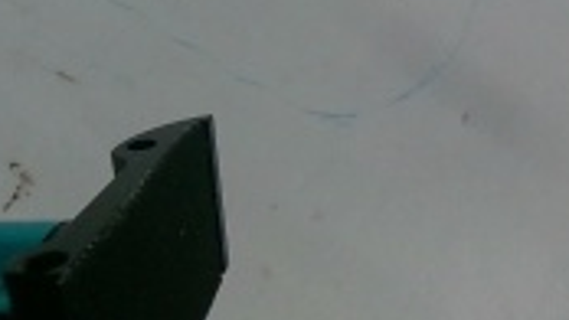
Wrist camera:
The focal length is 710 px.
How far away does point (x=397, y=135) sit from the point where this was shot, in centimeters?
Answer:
19.6 centimeters
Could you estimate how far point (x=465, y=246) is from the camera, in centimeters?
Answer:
19.8 centimeters
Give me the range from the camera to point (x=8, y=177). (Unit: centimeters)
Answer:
21.7 centimeters
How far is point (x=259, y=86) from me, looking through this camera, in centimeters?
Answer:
20.0 centimeters
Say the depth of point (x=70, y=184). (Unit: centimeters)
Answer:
21.4 centimeters
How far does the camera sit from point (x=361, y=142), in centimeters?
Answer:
19.8 centimeters
